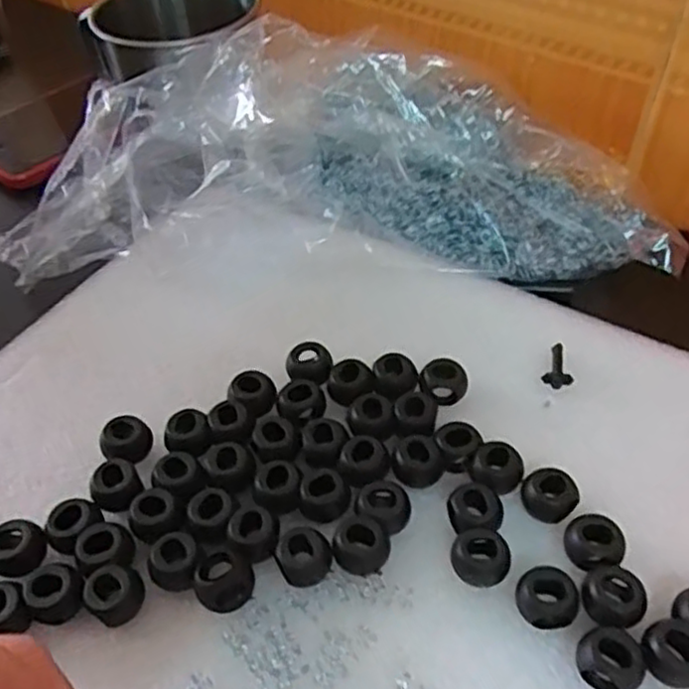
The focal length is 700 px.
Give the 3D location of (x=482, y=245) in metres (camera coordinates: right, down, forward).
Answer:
(0.063, -0.045, 0.323)

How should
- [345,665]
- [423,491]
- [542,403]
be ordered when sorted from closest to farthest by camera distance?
[345,665]
[423,491]
[542,403]

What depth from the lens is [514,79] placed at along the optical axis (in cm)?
35.0

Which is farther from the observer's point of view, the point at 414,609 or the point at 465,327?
the point at 465,327

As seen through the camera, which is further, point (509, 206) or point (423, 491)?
point (509, 206)

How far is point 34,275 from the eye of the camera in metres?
0.316

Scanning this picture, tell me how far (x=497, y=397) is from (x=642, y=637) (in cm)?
9.6

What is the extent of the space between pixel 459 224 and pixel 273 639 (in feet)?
0.668

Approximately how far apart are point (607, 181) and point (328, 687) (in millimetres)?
253

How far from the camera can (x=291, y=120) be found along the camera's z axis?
32.0cm

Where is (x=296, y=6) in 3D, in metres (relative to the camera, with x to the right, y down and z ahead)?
(-0.028, -0.196, 0.414)

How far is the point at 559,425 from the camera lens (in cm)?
25.8

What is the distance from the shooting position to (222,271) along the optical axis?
30.8 centimetres

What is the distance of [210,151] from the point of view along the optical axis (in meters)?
0.310

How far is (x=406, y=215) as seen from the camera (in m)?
0.332

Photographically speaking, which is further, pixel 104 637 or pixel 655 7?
pixel 655 7

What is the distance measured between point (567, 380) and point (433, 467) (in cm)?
6.8

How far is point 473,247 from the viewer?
0.323m

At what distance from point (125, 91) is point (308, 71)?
0.266ft

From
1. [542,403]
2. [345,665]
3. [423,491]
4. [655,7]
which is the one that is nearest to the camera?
[345,665]

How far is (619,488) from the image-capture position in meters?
0.239

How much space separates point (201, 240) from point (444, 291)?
0.354 ft

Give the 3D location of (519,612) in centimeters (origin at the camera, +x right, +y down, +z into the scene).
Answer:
(5.2, 8.0, 20.9)
